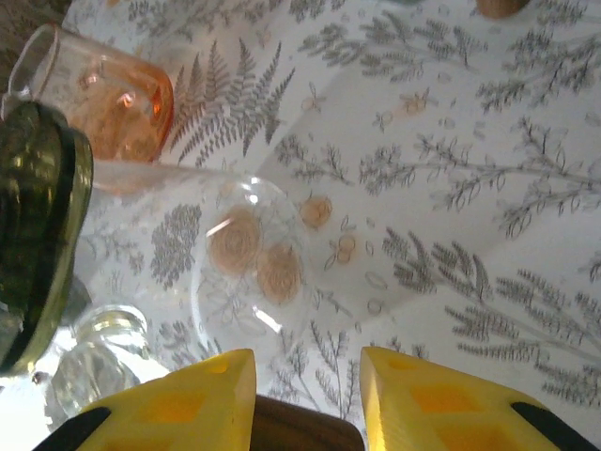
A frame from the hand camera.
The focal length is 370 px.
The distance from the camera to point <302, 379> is 0.171 metres.
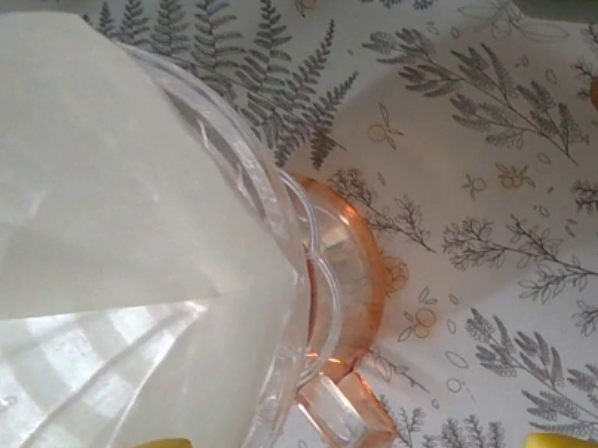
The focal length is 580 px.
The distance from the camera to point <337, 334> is 0.265 metres.
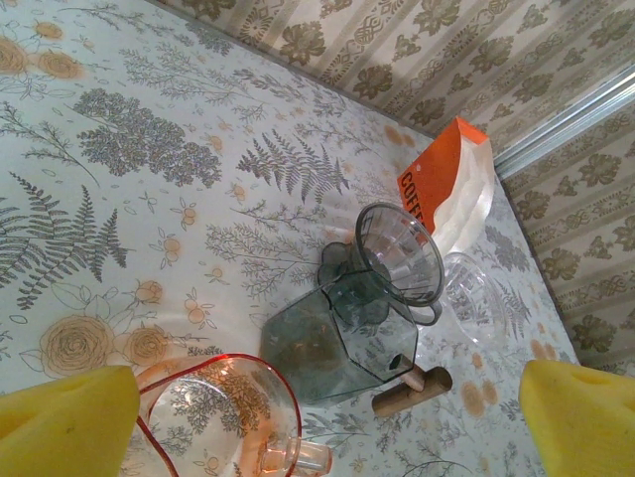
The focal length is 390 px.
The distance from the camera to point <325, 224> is 0.436 metres.
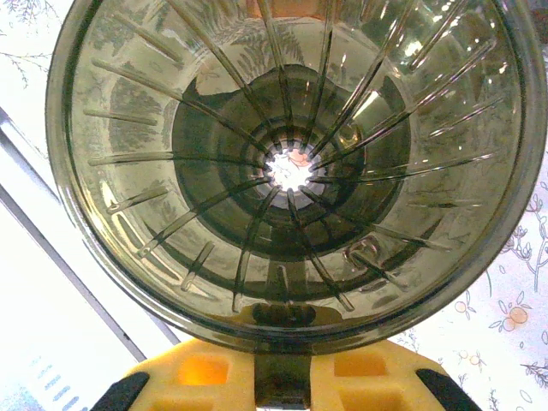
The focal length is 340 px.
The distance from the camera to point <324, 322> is 0.072 metres.
